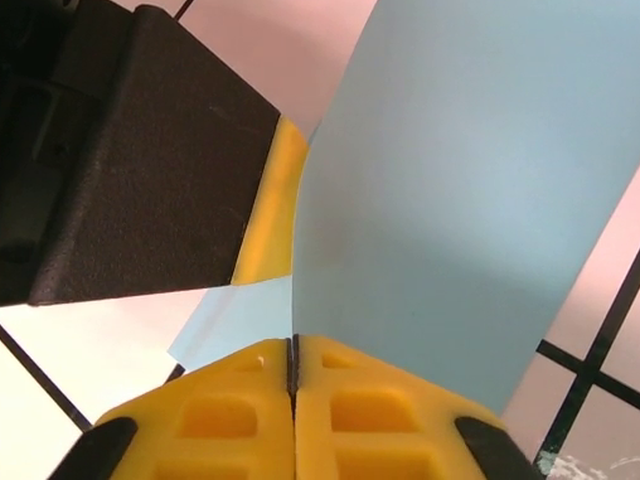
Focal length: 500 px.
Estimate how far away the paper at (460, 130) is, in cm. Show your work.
Real span ≈ 9.6 cm
Opposite edges: (345, 77), (615, 203)
Span in the image = sqrt((615 - 345)^2 + (203 - 77)^2) = 298 px
Distance = focal length * real span / span in the image = 500 * 9.6 / 298 = 16.1 cm
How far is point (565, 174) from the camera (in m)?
0.15
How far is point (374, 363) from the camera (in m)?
0.08
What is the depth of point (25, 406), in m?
0.18
